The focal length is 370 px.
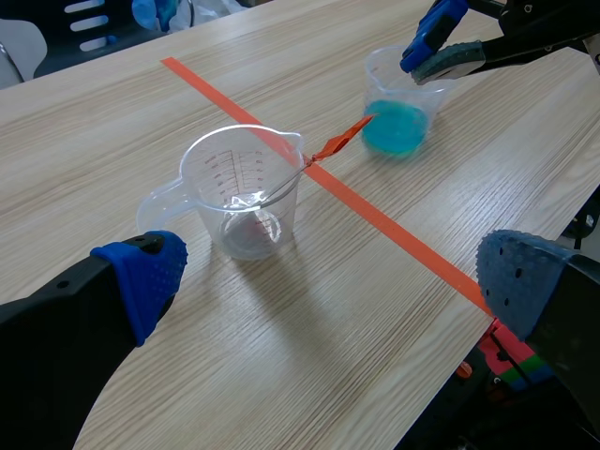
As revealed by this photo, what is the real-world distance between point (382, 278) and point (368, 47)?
422 mm

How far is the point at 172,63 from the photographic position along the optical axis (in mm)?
529

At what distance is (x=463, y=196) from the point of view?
0.389m

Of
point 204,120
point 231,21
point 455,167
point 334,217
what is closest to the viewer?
point 334,217

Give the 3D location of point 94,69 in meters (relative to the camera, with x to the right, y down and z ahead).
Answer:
(-0.292, -0.227, 0.510)

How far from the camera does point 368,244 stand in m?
0.347

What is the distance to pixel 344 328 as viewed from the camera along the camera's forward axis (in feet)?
0.971

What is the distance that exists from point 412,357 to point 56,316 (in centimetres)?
26.5

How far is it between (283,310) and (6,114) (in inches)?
16.70

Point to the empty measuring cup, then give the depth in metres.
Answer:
(245, 193), 0.357 metres

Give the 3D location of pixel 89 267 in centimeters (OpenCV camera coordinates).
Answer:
(-4.7, 0.8, 8.1)

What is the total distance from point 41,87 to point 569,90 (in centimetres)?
72.5

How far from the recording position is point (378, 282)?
32.2 centimetres

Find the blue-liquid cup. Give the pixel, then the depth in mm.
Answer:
(397, 127), 398 mm

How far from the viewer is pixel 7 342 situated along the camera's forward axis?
0.059m

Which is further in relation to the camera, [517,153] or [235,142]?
[517,153]

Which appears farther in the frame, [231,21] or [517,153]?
[231,21]

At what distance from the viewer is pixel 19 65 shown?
0.995 meters

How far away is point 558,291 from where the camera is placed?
0.081m
